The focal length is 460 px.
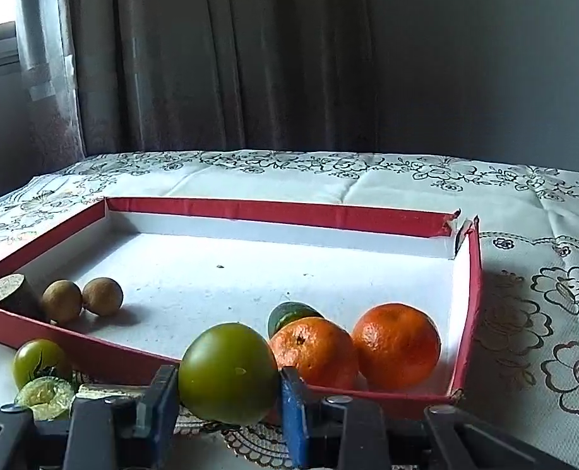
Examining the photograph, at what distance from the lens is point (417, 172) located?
53.3 centimetres

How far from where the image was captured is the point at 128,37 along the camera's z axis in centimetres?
75.9

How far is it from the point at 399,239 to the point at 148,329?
189mm

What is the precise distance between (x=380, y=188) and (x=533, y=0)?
811 mm

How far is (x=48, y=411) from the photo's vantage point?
0.174m

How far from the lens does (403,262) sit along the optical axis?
335 millimetres

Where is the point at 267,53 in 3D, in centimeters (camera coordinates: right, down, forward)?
(-4.0, -40.0, 99.3)

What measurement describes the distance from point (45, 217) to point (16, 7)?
545 mm

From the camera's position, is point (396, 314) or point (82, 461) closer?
point (82, 461)

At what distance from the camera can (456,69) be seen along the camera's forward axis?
1.113 m

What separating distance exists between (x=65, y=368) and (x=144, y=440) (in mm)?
160

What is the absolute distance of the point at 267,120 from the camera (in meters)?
1.039

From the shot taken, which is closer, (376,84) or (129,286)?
(129,286)

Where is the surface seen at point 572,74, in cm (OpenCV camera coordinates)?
(65.9, -37.2, 90.2)

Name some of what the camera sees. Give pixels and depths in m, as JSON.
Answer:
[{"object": "shallow red cardboard tray", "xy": [472, 311], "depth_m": 0.229}]

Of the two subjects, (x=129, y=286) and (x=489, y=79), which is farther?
(x=489, y=79)

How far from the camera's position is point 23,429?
0.071 meters

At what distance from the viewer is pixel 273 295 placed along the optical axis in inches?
12.17
